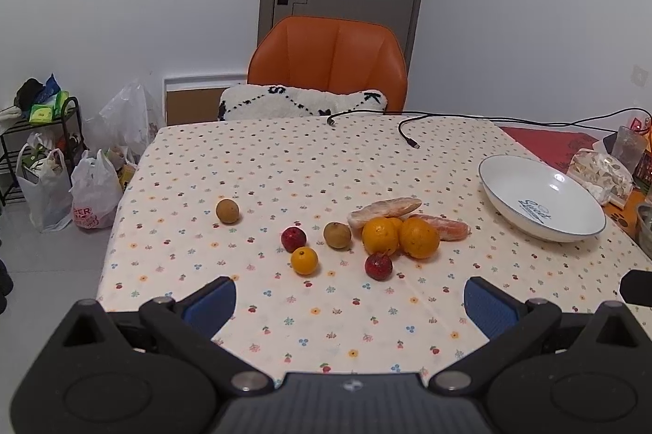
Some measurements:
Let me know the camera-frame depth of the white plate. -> Somewhere near 48.6 cm.
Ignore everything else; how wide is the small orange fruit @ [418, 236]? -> 4.2 cm or so.
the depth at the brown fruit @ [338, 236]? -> Estimated at 33.8 cm.
